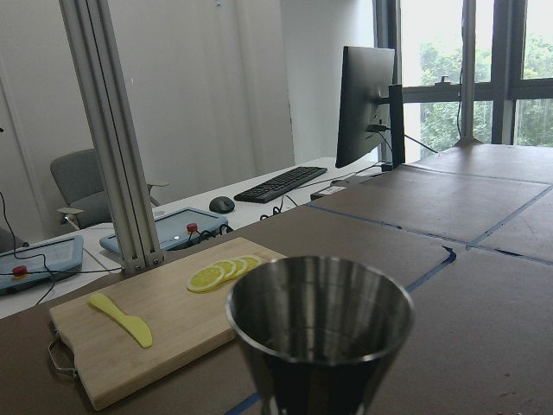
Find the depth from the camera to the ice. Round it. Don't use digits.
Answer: Not in view
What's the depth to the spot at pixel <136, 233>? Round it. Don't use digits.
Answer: Sixty-seven centimetres
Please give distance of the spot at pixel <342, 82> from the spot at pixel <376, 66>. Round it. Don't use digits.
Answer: Twenty-four centimetres
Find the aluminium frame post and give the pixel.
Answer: <112, 138>
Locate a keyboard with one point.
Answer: <282, 184>
